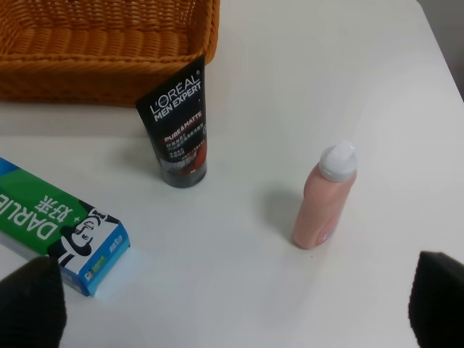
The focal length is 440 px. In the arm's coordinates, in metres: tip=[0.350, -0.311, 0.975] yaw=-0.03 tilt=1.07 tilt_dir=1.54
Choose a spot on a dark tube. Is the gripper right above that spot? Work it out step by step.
Dark tube: at (171, 110)
Where the gripper would land: below the picture
Offset right in the picture ≈ -0.054 m
Offset up in the picture ≈ 0.222 m
Picture right, in the arm's axes = (cos(yaw), sin(yaw)) = (cos(-0.03), sin(-0.03)) = (1.000, -0.030)
Picture up, in the arm's axes = (-sin(yaw), cos(yaw)) = (0.030, 1.000)
Move = offset right × picture right + offset up × picture up = -0.054 × (1.000, -0.030) + 0.222 × (0.030, 1.000) = (-0.047, 0.224) m
Goal = tip + move = (0.350, -0.311) + (-0.047, 0.224) = (0.303, -0.087) m
Length of the move = √((-0.047)² + 0.224²) = 0.229 m
Lined up (within 0.02 m)? 0.229 ≥ 0.02, so no
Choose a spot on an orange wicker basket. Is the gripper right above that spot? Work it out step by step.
Orange wicker basket: at (80, 64)
Where the gripper would land: below the picture
Offset right in the picture ≈ -0.148 m
Offset up in the picture ≈ 0.299 m
Picture right, in the arm's axes = (cos(yaw), sin(yaw)) = (cos(-0.03), sin(-0.03)) = (1.000, -0.030)
Picture up, in the arm's axes = (-sin(yaw), cos(yaw)) = (0.030, 1.000)
Move = offset right × picture right + offset up × picture up = -0.148 × (1.000, -0.030) + 0.299 × (0.030, 1.000) = (-0.139, 0.303) m
Goal = tip + move = (0.350, -0.311) + (-0.139, 0.303) = (0.211, -0.008) m
Length of the move = √((-0.139)² + 0.303²) = 0.333 m
Lined up (within 0.02 m)? 0.333 ≥ 0.02, so no
